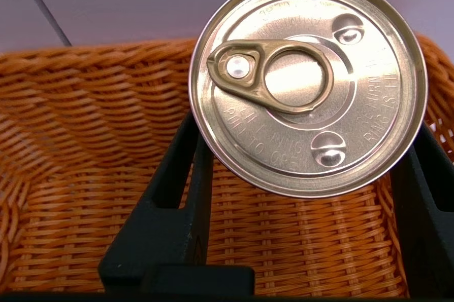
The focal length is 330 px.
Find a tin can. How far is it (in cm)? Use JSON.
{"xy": [307, 84], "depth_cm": 10.0}
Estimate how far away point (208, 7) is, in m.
0.174
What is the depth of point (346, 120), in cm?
9.8
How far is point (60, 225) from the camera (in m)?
0.201
